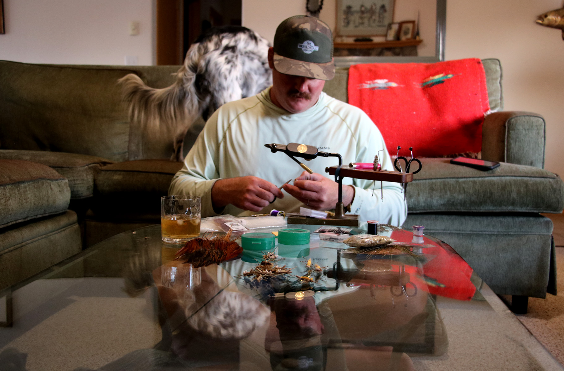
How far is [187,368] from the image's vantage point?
0.42 metres

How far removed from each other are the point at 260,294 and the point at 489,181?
122 cm

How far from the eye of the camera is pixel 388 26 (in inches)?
131

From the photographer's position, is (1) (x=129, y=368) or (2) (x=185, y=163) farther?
(2) (x=185, y=163)

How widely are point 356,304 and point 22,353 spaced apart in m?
0.38

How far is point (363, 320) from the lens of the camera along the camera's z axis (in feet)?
1.69

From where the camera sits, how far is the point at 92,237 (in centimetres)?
185

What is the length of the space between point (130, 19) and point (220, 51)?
1.90m

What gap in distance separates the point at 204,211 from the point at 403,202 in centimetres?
56

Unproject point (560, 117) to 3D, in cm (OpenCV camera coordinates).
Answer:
(207, -51, 328)

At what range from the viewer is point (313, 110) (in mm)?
1403

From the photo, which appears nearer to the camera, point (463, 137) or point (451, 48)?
point (463, 137)

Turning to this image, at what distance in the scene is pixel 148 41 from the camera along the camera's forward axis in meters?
3.62

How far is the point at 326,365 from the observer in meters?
0.43

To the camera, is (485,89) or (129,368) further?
(485,89)

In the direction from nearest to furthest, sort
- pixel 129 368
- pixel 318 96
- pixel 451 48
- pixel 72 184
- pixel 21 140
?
pixel 129 368 → pixel 318 96 → pixel 72 184 → pixel 21 140 → pixel 451 48

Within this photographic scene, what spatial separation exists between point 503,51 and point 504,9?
302mm

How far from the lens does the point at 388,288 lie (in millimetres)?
622

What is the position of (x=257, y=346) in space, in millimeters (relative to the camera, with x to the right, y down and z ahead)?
(-25, 166, 455)

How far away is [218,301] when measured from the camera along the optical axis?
57cm

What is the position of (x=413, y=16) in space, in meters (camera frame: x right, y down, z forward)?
(0.99, -1.26, 3.30)

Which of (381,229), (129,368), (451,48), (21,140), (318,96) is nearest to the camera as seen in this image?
(129,368)

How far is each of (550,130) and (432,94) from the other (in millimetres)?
1853
